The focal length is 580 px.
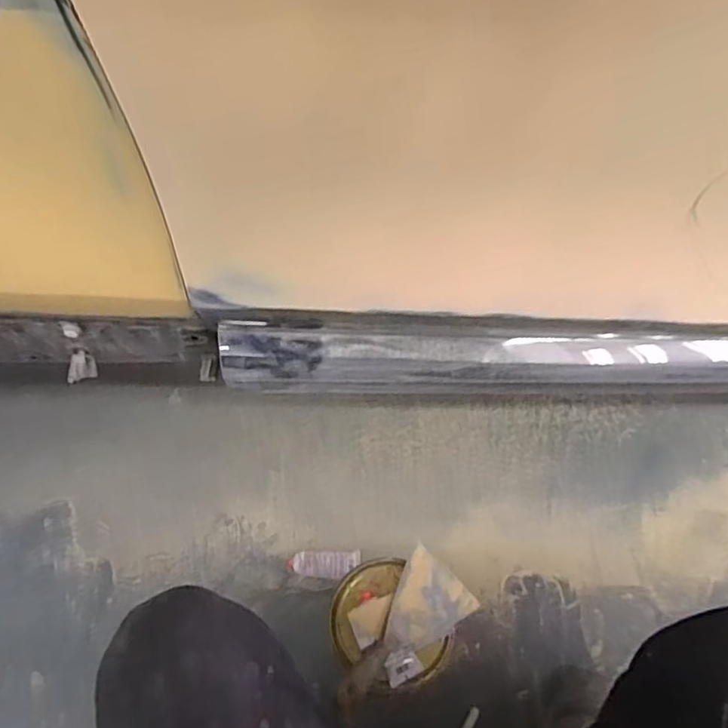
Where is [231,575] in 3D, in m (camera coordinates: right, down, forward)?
(-0.208, 0.331, 0.877)

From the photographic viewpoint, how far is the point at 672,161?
38.2 cm

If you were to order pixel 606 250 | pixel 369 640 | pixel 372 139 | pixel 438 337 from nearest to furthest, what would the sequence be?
pixel 372 139 < pixel 606 250 < pixel 438 337 < pixel 369 640

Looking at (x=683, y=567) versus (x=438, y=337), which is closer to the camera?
(x=438, y=337)

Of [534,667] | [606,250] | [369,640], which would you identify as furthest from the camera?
[534,667]

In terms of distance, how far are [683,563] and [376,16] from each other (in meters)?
0.91

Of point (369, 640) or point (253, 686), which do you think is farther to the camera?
point (369, 640)

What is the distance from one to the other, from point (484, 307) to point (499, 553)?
22.17 inches

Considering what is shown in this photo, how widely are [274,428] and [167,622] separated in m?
0.57

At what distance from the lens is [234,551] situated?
900 mm

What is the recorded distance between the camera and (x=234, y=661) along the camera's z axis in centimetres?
45.3

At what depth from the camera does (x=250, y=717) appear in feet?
1.43

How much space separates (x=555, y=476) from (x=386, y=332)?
21.79 inches

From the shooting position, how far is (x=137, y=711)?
16.42 inches

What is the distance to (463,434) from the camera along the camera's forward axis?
1011 mm

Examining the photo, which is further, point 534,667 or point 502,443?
point 502,443

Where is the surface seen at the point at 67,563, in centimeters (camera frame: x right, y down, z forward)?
(-47.5, 31.9, 88.6)

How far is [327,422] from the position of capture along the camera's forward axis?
1022mm

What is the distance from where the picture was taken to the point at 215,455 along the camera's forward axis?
0.99 meters

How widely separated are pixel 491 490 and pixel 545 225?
62.0 cm

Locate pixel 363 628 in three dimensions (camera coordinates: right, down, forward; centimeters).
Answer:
(-0.2, 32.7, 69.8)

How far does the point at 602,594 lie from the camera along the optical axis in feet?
2.87

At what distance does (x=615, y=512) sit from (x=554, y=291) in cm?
60.8
